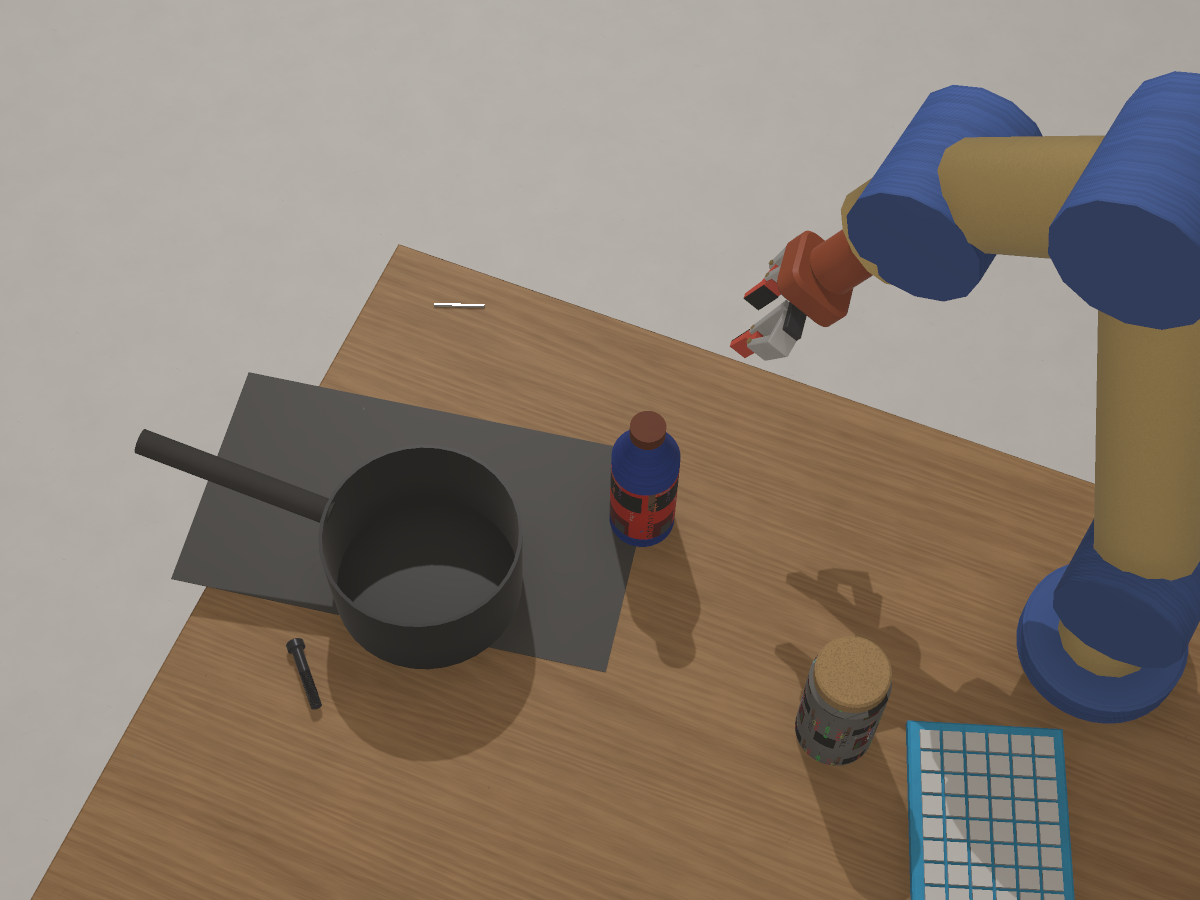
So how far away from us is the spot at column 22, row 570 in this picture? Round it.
It's roughly 2.4 m from the lens.
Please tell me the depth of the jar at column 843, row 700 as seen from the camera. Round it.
Roughly 1.4 m from the viewpoint.
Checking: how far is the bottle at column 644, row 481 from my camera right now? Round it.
The depth is 1.5 m.
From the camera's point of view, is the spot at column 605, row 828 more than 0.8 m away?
Yes.
